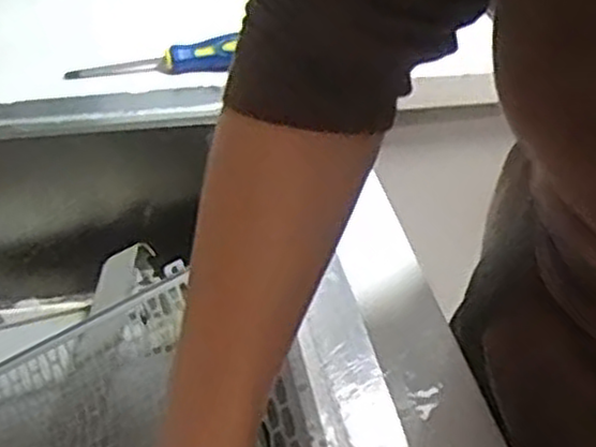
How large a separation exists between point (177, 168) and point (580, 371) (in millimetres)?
482

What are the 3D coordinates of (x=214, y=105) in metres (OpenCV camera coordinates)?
(-0.080, -0.114, 0.743)

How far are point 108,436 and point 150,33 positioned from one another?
585mm

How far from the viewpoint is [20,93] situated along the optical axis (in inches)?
38.64

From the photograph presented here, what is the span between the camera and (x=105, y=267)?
76.1cm

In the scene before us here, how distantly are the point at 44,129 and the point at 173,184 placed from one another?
0.146 m

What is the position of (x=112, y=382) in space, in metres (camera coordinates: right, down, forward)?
(-0.149, 0.127, 0.626)

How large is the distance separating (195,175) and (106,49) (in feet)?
1.004

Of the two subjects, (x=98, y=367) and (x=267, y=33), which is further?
(x=98, y=367)

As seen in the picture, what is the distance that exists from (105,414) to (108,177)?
0.849ft

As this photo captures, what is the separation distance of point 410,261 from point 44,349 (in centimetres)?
30.3

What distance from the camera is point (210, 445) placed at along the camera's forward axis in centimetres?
37.8

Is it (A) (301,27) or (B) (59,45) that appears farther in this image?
(B) (59,45)

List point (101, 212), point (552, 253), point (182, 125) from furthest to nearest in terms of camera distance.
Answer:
point (101, 212)
point (182, 125)
point (552, 253)

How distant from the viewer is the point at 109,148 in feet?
2.381

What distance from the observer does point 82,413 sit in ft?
2.020

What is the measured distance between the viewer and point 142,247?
75.1cm

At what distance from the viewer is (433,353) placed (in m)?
0.576

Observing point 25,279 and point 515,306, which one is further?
point 25,279

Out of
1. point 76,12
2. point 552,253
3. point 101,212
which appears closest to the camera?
point 552,253

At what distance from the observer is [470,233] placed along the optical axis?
2.864 ft

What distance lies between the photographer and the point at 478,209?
0.861m

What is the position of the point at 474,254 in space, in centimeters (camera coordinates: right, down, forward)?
(19.5, 3.4, 88.2)
